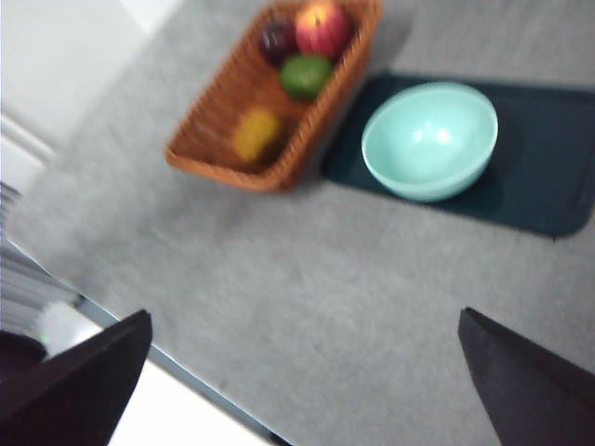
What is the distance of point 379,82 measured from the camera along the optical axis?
516mm

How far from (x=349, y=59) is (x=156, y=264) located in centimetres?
33.7

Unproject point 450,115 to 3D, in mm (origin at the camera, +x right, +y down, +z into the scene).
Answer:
(145, -106, 419)

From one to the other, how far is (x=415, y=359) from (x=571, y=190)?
0.656ft

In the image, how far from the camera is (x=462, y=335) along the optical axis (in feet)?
0.398

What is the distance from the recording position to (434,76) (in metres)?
0.488

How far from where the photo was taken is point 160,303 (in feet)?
1.614

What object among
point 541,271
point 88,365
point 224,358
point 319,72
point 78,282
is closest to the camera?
point 88,365

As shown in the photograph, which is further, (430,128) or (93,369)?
(430,128)

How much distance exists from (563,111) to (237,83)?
387 mm

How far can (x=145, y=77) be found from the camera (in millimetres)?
748

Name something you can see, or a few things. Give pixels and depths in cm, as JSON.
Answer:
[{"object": "dark flat plate", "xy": [540, 177], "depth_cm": 38.3}, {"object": "golden oval fruit", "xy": [257, 133], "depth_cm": 48.1}, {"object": "basket", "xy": [222, 111], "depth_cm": 56.5}, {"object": "mint-teal bowl", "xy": [429, 140], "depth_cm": 43.8}]

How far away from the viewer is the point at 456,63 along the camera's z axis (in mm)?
487

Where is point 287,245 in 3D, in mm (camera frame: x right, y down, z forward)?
(-19, 27, 461)

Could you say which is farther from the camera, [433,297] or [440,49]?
[440,49]

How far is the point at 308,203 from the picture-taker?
0.478 meters

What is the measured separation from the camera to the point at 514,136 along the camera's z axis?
412 mm

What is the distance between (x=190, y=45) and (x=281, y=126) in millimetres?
361
